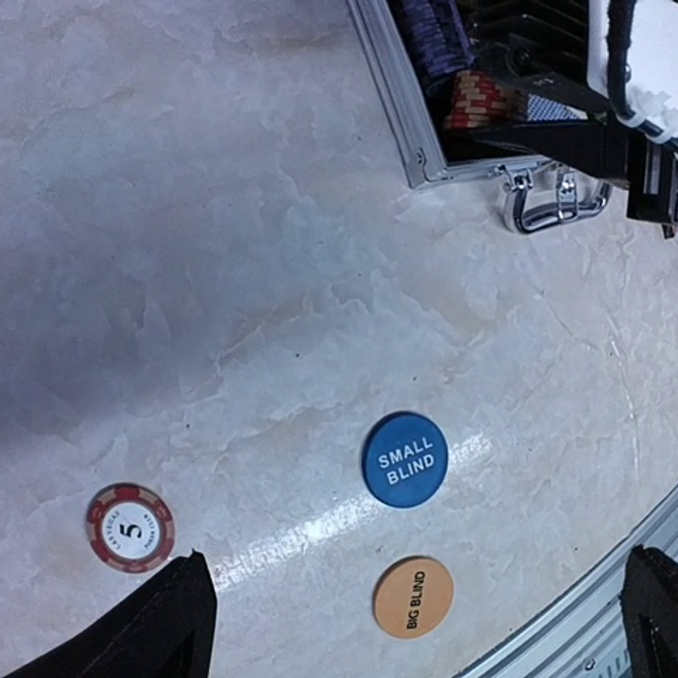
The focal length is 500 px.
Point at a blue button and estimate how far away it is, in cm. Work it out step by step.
Position in the image: (406, 459)
Edges: (404, 411), (404, 507)
Span in pixels = 507 − 411 = 96 px
True span ≈ 5.0 cm
Depth = focal length × true span ÷ span in pixels = 500 × 5.0 ÷ 96 = 26.0 cm
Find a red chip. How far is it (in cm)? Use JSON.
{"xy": [130, 527], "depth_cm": 18.1}
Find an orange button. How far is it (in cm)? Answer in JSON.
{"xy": [413, 598], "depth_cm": 24.4}
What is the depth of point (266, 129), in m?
0.22
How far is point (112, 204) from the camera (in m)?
0.19
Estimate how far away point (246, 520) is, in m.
0.21
